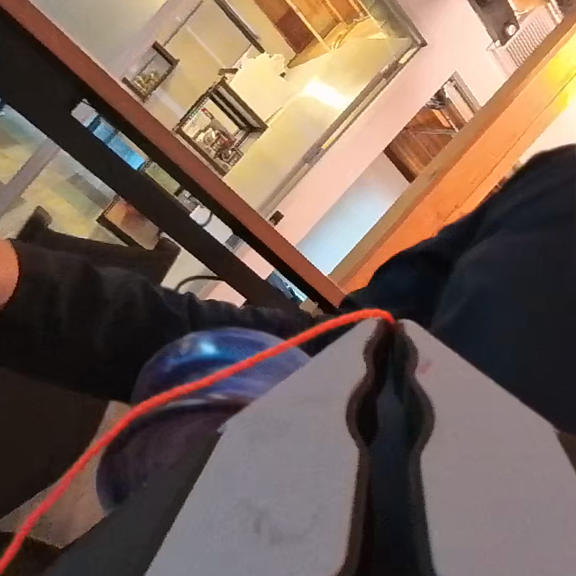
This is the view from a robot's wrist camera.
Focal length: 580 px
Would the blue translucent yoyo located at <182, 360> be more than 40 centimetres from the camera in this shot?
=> no
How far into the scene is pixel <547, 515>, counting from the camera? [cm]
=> About 7.1 centimetres from the camera.
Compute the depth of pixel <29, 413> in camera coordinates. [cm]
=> Roughly 75.2 centimetres from the viewpoint.
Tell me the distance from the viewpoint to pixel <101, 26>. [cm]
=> It's roughly 305.1 centimetres from the lens.
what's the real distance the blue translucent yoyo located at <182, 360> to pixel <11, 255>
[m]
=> That's roughly 0.273 metres.
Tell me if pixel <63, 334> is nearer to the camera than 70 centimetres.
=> yes
